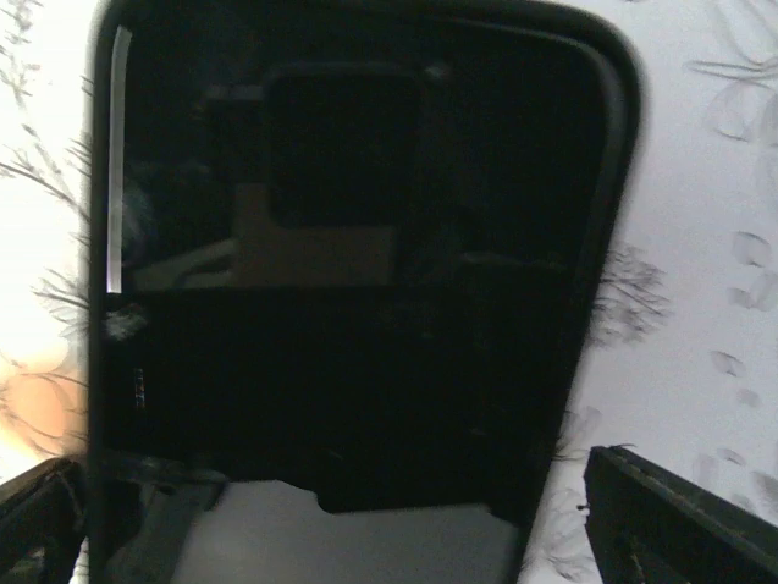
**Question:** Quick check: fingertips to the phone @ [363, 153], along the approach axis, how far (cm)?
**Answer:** I'd say 1.3 centimetres.

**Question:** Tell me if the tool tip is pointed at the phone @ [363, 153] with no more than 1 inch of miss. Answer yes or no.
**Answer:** No

